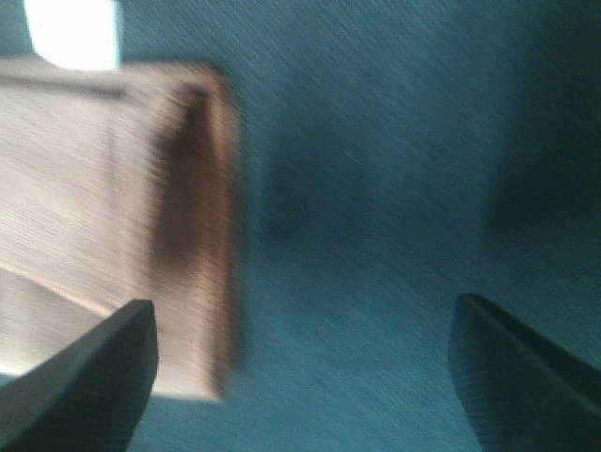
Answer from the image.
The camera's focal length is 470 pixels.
Which one is more in the foreground, the spot at pixel [568, 412] or the spot at pixel [554, 80]?
Options: the spot at pixel [568, 412] | the spot at pixel [554, 80]
the spot at pixel [568, 412]

Which one is more in the foreground, the spot at pixel [424, 370] or the spot at pixel [596, 79]?
Options: the spot at pixel [596, 79] | the spot at pixel [424, 370]
the spot at pixel [596, 79]

Give me the range from the camera to the spot at pixel [519, 250].
Options: 65 mm | 132 mm | 32 mm
132 mm

What depth does the camera see the spot at pixel [495, 44] at?
Options: 119 mm | 59 mm
119 mm

So is the spot at pixel [469, 108] further from the camera than 200 mm, would you say?
Options: No | Yes
No

